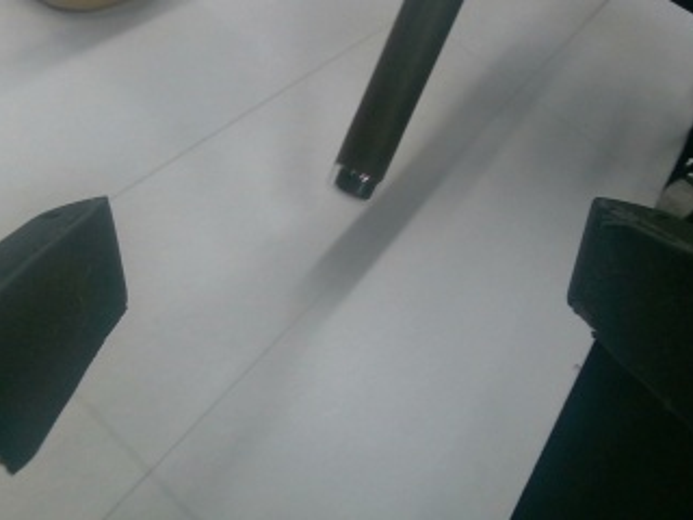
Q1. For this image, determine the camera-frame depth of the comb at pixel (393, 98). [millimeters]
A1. The comb at pixel (393, 98) is at a depth of 161 millimeters.

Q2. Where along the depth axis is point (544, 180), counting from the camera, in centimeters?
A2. In camera coordinates, point (544, 180) has a depth of 28 centimeters.

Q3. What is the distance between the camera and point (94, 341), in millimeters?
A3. From the lens, point (94, 341) is about 76 millimeters away.

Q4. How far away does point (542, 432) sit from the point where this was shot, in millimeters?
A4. The depth of point (542, 432) is 200 millimeters.

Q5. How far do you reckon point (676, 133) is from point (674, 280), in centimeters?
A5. The estimated distance from point (674, 280) to point (676, 133) is 34 centimeters.

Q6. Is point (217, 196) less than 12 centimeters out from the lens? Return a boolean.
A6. false

